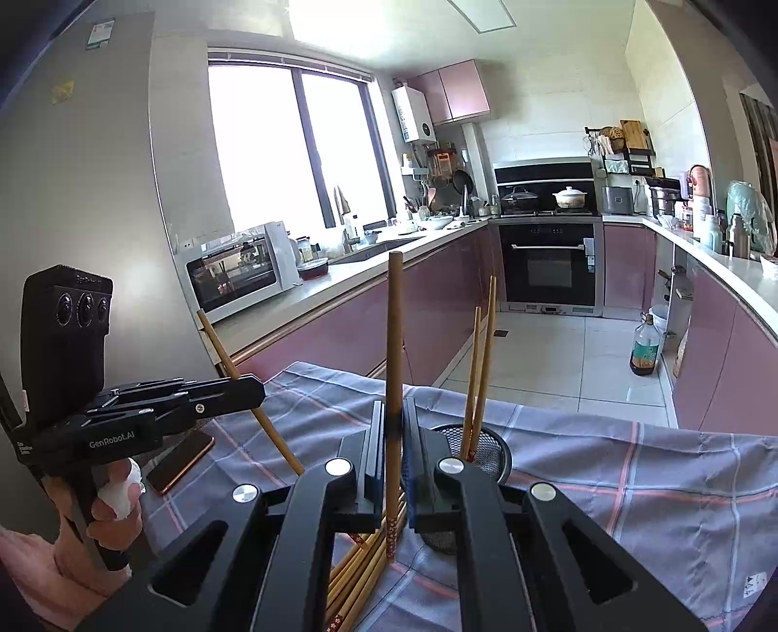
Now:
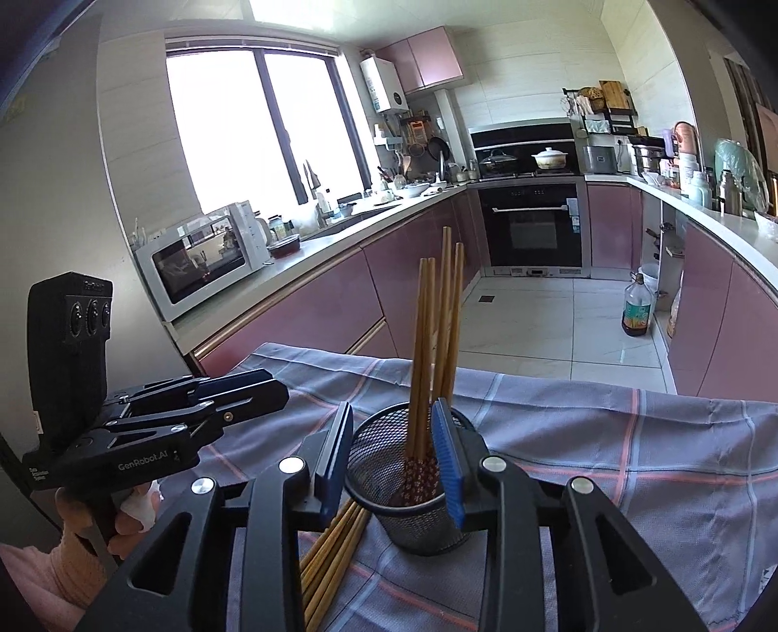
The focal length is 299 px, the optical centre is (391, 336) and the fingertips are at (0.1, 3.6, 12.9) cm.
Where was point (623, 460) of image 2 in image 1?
[621, 480]
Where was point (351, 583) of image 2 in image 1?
[388, 578]
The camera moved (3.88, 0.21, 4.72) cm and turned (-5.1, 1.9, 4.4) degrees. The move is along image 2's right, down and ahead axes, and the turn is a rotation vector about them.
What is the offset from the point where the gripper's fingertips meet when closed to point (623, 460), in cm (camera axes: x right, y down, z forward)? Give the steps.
Same point in image 1: (621, 480)
Lens distortion: too large to triangulate
Depth by eye ≈ 18.8 cm
Right of the camera ≈ 20.6 cm
Down from the camera ≈ 11.0 cm
From the fingertips = (right, down, depth) - fingertips = (20.6, 11.0, 18.8) - (0.1, 3.6, 12.9) = (20.5, 7.4, 5.9) cm
Between the fingers? no
